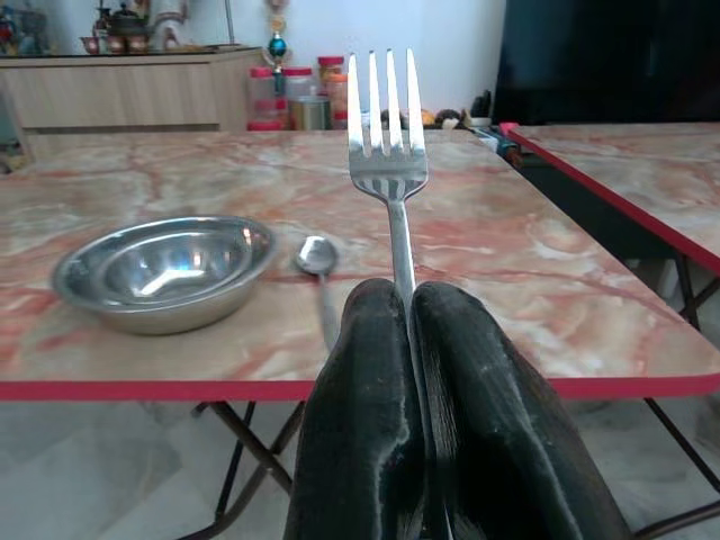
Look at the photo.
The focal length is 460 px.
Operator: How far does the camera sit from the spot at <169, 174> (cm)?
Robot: 73.0 centimeters
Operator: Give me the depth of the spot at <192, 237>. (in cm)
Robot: 39.4 centimeters
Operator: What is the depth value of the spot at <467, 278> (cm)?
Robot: 39.6 centimeters
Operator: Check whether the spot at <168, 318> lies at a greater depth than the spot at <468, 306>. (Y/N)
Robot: Y
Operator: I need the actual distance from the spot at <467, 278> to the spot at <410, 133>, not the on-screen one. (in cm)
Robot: 27.3 centimeters
